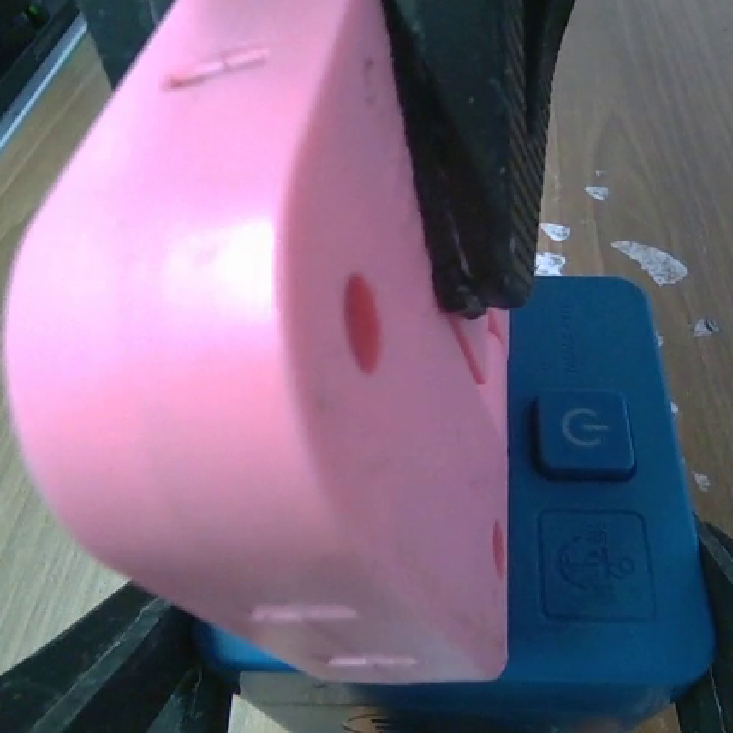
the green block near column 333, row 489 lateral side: Not visible
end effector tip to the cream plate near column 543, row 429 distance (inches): No cream plate visible
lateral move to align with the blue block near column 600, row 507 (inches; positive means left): -0.7
